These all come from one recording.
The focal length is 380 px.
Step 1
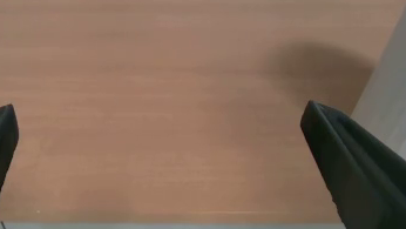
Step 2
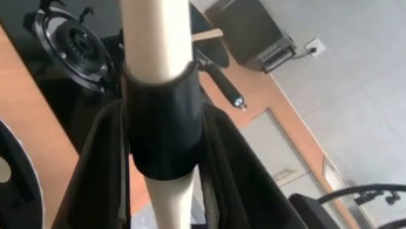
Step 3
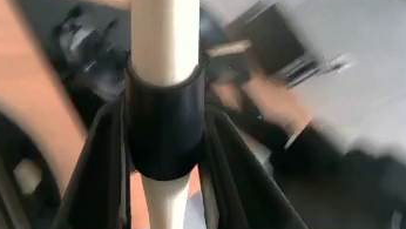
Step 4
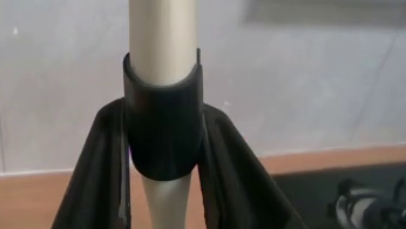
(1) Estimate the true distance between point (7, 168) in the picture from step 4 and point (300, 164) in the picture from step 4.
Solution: 0.593 meters
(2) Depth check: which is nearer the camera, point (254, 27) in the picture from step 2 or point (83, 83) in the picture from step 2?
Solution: Point (83, 83) in the picture from step 2
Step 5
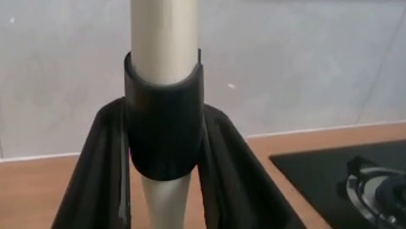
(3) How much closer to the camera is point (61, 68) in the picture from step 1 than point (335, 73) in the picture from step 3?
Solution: 1.342 meters
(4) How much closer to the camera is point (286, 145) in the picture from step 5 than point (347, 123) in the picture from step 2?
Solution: 1.155 meters
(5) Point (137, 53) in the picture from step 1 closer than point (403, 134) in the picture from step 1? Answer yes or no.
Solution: No
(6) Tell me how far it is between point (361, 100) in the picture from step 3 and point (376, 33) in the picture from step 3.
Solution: 0.348 meters
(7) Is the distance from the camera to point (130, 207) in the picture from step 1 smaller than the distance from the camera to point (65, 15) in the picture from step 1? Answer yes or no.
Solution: Yes
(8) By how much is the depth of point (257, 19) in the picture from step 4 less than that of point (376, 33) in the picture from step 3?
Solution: 1.246 meters
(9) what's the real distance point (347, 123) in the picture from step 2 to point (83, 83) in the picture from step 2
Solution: 1.571 meters
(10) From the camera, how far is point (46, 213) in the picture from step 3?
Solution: 0.216 meters
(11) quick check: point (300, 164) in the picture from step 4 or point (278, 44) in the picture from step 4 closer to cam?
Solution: Point (278, 44) in the picture from step 4
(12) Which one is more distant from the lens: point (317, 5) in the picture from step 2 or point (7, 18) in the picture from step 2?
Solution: Point (317, 5) in the picture from step 2
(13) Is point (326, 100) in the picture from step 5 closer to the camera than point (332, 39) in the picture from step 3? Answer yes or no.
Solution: Yes
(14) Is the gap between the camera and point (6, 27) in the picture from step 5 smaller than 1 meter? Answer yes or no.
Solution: Yes
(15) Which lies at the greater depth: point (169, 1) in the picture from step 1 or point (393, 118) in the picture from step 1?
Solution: Point (169, 1) in the picture from step 1
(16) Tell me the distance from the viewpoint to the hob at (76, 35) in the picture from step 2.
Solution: 0.742 meters
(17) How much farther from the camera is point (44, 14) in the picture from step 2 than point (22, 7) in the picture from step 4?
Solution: 0.141 meters
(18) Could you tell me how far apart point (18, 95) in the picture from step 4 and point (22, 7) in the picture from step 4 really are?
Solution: 0.152 meters
